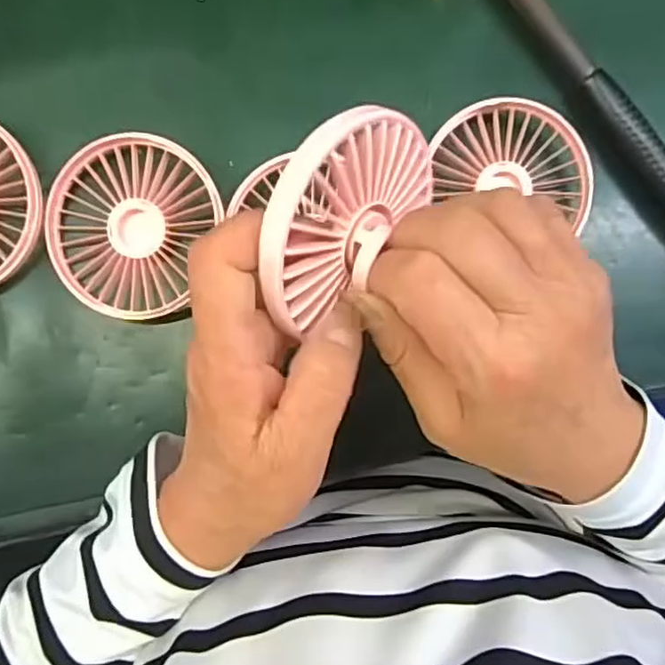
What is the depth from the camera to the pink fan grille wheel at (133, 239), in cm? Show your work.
Edge pixels: (133, 132), (133, 322)
Physical size parallel to the image plane ≈ 9.6 cm
Size in the image = 322 - 132 = 190 px
Focal length ≈ 650 px
Depth = focal length · physical size / size in the image = 650 · 9.6 / 190 = 32.8 cm
